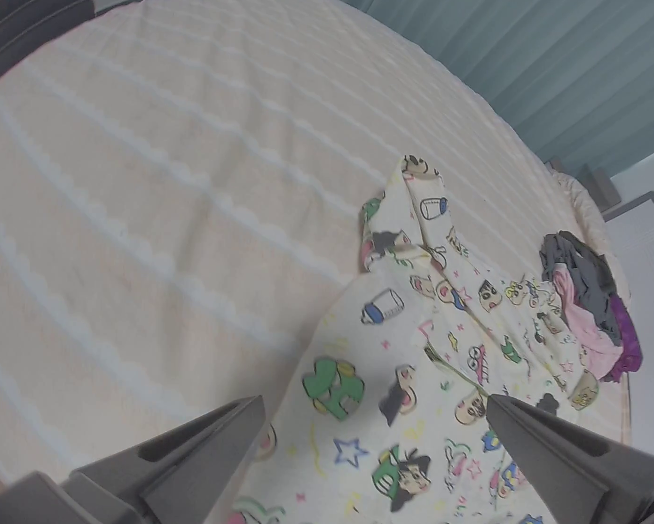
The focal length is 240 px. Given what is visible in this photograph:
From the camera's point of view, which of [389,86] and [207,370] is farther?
[389,86]

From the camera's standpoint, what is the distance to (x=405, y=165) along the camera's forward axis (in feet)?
0.731

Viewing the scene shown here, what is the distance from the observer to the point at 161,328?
6.17 inches

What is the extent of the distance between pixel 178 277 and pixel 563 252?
2.323 ft

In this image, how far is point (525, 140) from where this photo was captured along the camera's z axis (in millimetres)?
1043

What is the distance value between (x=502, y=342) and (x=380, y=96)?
0.463 m

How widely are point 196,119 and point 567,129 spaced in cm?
174.7

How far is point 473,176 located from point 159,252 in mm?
507

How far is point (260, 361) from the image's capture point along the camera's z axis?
0.561 ft

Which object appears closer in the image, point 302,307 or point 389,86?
point 302,307

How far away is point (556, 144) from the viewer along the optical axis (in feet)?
3.258

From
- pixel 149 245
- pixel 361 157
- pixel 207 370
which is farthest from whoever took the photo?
pixel 361 157

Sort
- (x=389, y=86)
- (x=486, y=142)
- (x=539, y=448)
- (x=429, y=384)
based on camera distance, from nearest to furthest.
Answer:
(x=539, y=448) < (x=429, y=384) < (x=389, y=86) < (x=486, y=142)

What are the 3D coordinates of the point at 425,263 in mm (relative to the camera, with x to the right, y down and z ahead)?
(105, 1, 248)

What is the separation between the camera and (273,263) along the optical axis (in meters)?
0.207

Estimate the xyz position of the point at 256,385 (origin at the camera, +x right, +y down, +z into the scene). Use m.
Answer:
(-0.053, 0.086, 0.162)

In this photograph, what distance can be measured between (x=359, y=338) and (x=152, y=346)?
15.5 centimetres

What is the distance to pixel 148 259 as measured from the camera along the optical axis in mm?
172

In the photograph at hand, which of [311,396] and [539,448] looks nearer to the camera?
[539,448]

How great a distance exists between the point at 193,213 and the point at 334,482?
0.786ft

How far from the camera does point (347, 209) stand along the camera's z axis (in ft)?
0.849

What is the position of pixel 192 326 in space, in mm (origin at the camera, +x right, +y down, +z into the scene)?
(-98, 45, 165)

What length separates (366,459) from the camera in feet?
0.502
